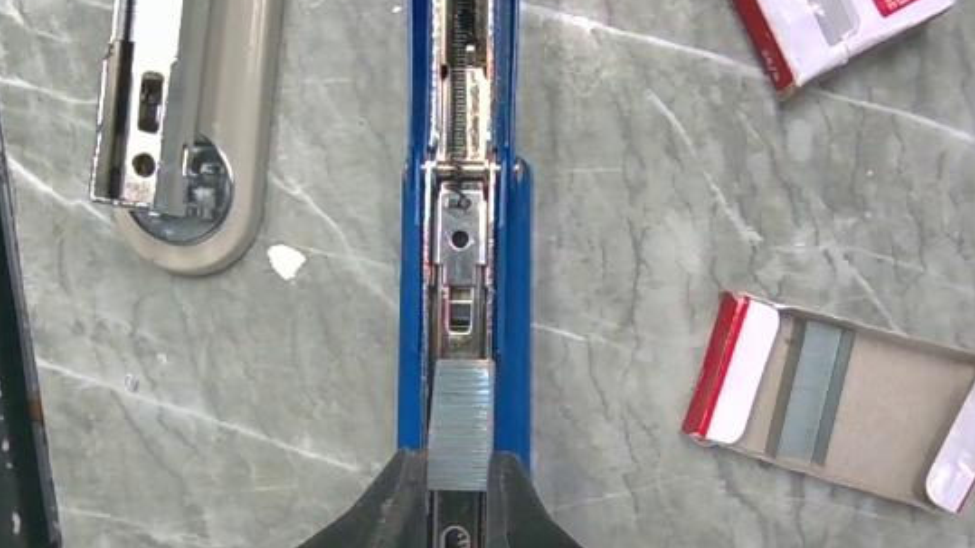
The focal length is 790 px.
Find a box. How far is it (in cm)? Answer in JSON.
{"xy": [869, 407], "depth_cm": 19.9}
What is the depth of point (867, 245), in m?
0.197
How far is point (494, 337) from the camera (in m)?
0.181
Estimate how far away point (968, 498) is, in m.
0.204
